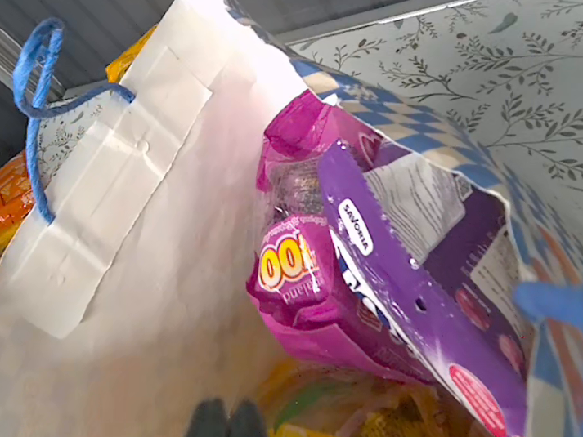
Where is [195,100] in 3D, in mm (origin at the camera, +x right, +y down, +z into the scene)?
(-54, -62, 299)

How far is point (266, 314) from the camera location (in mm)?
303

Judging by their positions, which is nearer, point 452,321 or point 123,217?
point 452,321

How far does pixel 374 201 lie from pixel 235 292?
0.440 feet

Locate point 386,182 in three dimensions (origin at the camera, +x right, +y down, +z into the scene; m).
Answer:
(0.041, -0.017, 0.254)

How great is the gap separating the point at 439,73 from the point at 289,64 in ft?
0.938

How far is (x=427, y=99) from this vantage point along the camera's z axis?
510 mm

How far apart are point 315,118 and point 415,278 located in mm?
110

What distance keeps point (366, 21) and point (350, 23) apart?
0.86 inches

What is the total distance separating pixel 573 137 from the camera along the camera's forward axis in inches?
16.99

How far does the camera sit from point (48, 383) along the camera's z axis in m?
0.253

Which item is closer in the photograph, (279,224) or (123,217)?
(123,217)

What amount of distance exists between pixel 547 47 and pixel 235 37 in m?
0.306

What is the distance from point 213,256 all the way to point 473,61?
12.42 inches

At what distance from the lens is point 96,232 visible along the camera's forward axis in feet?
0.899

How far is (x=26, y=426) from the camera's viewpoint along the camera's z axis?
9.39 inches

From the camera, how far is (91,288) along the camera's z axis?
0.896 feet

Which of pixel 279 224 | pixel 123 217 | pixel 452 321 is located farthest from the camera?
pixel 279 224

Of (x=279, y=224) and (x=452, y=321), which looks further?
(x=279, y=224)

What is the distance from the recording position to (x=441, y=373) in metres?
0.240

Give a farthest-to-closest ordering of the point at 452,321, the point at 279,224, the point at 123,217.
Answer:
1. the point at 279,224
2. the point at 123,217
3. the point at 452,321

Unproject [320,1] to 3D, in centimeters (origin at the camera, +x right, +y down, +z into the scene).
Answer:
(3.4, -24.3, 63.3)

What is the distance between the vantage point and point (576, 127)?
0.434m
